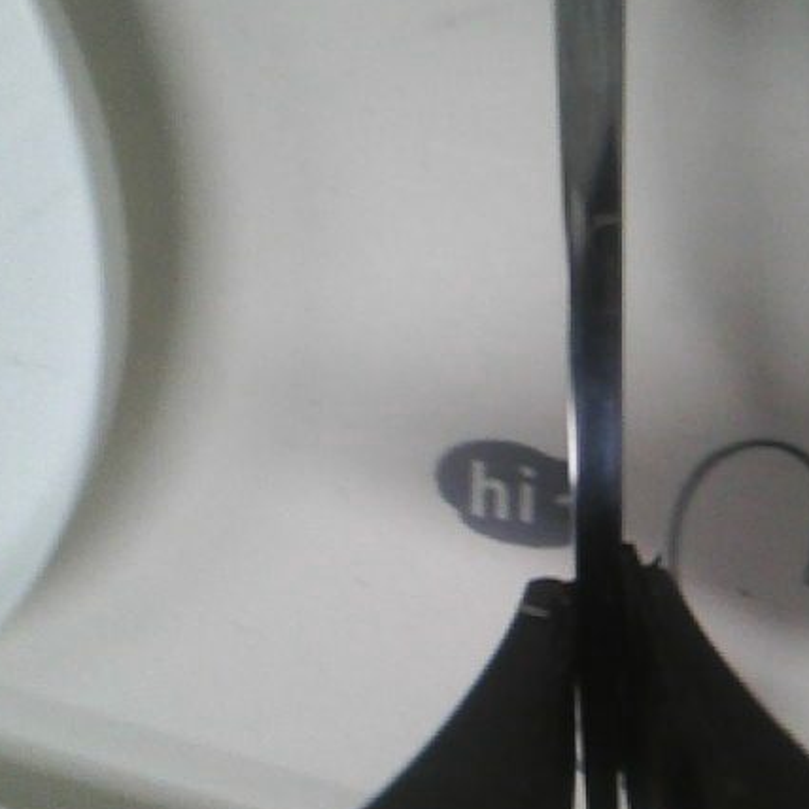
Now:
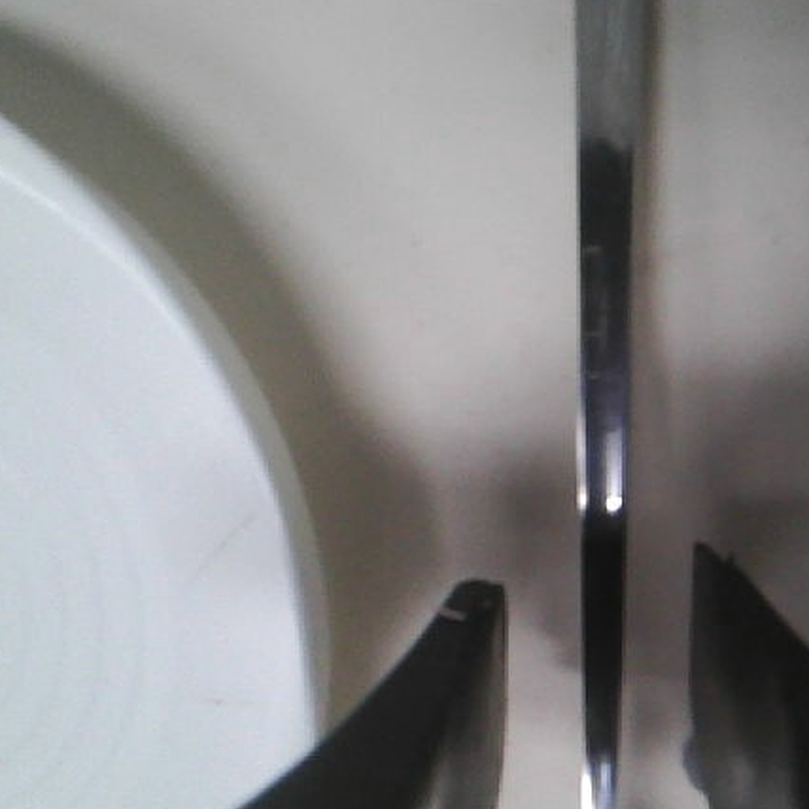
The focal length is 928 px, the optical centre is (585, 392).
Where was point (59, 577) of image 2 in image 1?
out of view
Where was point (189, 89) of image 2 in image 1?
out of view
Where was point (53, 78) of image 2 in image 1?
out of view
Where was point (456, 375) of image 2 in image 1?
[262, 105]
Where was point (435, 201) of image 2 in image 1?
out of view
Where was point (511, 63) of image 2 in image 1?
out of view
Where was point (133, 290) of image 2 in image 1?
out of view
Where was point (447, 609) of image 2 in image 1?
on the gripper
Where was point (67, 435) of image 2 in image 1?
out of view
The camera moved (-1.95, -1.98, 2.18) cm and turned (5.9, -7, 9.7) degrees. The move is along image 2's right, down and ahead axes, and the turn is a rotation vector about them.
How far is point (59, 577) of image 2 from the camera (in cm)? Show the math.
In image 1: out of view, so can't triangulate
Depth ~ 15.5 cm
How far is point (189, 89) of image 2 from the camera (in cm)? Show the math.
In image 1: out of view, so can't triangulate
Depth ~ 13.6 cm
